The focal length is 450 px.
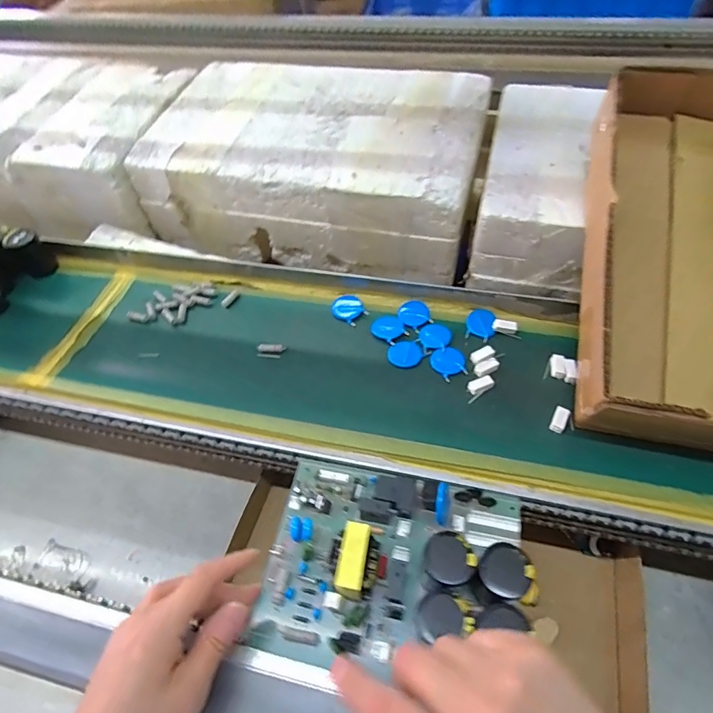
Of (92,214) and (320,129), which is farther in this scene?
(92,214)

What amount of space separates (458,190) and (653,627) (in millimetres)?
467

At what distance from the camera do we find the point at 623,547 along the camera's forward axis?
0.42m

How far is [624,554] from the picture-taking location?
0.42 m

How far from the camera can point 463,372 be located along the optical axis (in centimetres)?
43.3

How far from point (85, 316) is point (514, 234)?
0.50 meters

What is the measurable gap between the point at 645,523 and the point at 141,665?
0.36m

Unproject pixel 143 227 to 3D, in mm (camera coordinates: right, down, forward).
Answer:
(-327, -198, 686)

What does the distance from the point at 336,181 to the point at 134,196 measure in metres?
0.31

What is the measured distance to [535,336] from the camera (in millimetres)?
458

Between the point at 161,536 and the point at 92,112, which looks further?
the point at 92,112

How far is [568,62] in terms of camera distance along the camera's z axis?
3.045 feet

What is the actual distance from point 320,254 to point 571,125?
0.37 metres

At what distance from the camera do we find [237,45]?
3.480 feet

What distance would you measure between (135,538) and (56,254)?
1.216ft

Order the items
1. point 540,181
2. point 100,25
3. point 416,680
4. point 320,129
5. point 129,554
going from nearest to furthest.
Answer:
1. point 416,680
2. point 129,554
3. point 540,181
4. point 320,129
5. point 100,25

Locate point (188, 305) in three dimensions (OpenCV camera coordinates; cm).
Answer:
(-19.3, -5.9, 51.5)

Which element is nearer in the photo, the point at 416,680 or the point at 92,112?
the point at 416,680

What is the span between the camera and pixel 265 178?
0.56 meters

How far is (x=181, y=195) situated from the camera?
1.984 ft

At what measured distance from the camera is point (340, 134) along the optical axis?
58.7 cm

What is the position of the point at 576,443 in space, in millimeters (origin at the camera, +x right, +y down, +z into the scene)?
(187, 74, 383)

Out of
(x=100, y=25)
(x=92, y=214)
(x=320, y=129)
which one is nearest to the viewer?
(x=320, y=129)
